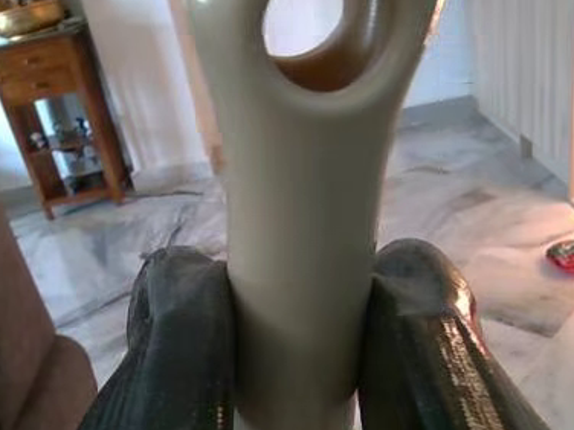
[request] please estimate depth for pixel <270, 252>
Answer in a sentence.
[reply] Looking through the camera, pixel <270, 252> is about 77 millimeters away.
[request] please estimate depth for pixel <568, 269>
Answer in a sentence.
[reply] Looking through the camera, pixel <568, 269> is about 1395 millimeters away.
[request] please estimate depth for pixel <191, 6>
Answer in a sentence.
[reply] Looking through the camera, pixel <191, 6> is about 66 millimeters away.
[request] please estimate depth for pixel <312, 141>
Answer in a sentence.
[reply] Looking through the camera, pixel <312, 141> is about 68 millimeters away.
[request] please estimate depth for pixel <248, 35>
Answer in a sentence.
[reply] Looking through the camera, pixel <248, 35> is about 64 millimeters away.
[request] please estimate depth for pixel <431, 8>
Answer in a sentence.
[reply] Looking through the camera, pixel <431, 8> is about 71 millimeters away.
